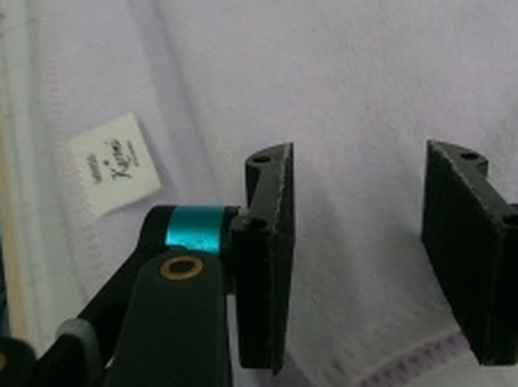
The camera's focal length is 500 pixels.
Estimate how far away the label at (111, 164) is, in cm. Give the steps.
Actual span ≈ 2.3 cm
Opposite edges: (78, 177), (149, 151)
Apparent span = √((149 - 78)² + (177 - 151)²) = 76 px
Distance from the camera = focal length × actual span / apparent span = 500 × 2.3 / 76 = 15.1 cm
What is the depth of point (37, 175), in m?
0.143
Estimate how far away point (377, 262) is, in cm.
12.2
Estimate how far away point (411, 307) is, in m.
0.117
